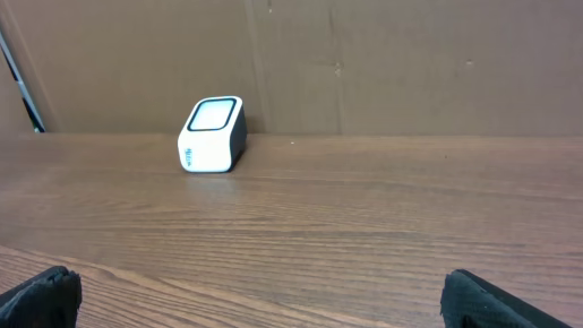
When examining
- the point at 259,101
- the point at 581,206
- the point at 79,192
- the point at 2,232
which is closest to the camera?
the point at 581,206

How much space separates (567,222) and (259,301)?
1.043 feet

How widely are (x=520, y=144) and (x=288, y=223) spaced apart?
361 mm

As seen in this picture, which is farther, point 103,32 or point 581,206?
point 103,32

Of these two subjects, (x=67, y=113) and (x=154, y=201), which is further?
(x=67, y=113)

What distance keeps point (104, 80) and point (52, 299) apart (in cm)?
86.2

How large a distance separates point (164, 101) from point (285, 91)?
0.29 m

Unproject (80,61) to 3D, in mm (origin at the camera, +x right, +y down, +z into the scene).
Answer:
(-494, -240, 820)

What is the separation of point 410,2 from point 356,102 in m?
0.17

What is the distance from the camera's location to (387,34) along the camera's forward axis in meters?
0.55

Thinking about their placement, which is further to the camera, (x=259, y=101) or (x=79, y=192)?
(x=259, y=101)

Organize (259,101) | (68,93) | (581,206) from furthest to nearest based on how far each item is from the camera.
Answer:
(68,93) → (259,101) → (581,206)

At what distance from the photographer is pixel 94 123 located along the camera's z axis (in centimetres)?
90.9

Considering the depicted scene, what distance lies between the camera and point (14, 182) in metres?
0.65

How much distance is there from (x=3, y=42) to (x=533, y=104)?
1.18 metres

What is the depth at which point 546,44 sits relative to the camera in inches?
19.65

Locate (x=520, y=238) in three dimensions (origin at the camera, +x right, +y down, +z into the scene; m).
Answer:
(0.223, 0.072, 0.375)

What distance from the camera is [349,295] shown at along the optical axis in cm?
33.4

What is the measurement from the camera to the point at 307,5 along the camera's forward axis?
571mm

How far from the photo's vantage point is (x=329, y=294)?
1.106ft

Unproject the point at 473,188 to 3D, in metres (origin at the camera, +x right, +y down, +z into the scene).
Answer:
(0.220, 0.029, 0.459)

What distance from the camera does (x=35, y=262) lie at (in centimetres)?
42.5

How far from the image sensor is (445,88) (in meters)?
0.57
